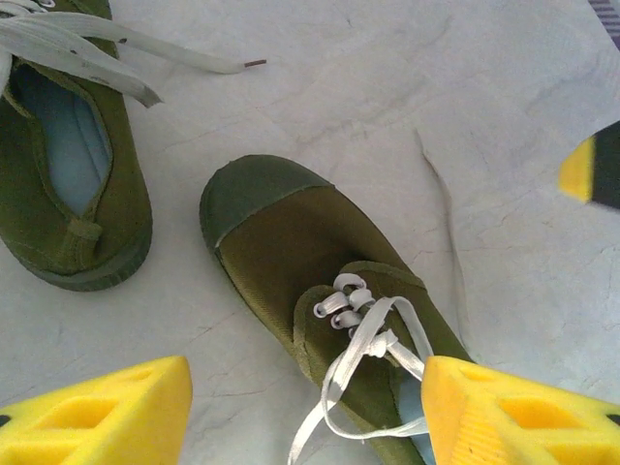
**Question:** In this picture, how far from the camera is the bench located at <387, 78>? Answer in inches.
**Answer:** 13.5

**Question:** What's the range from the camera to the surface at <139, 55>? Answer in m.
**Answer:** 0.278

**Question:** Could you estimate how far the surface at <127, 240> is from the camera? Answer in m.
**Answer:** 0.190

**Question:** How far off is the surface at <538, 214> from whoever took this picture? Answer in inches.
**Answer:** 13.7

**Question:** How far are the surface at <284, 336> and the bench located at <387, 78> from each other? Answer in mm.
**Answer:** 253

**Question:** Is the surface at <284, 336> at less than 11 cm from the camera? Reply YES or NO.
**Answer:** NO

